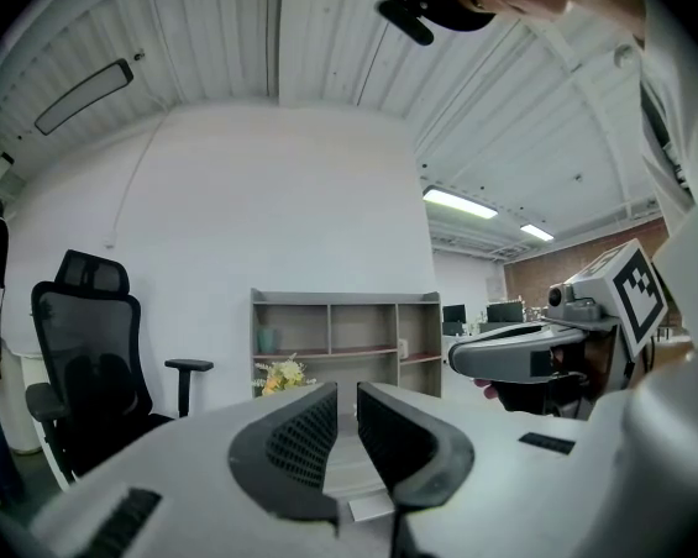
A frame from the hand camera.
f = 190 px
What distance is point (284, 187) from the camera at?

The camera is 949 mm from point (284, 187).

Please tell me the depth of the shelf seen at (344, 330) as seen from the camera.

Looks like 872 mm.

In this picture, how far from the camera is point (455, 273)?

Point (455, 273) sits about 4574 mm away.

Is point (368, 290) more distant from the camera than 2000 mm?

No.

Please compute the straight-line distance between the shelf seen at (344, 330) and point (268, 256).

I'd say 511 mm.

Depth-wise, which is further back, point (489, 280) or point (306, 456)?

Point (489, 280) is more distant.

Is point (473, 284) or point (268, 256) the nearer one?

point (268, 256)

